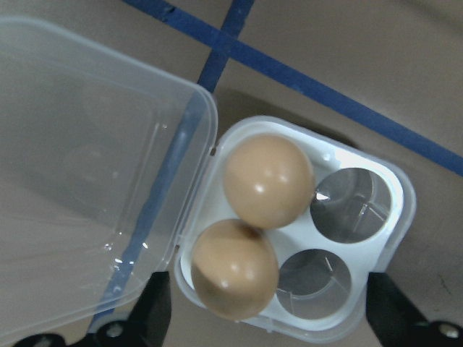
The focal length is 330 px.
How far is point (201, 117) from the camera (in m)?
0.185
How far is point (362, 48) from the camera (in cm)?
18.2
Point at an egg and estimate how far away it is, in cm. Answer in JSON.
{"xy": [236, 269], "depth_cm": 14.6}
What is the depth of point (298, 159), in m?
0.141
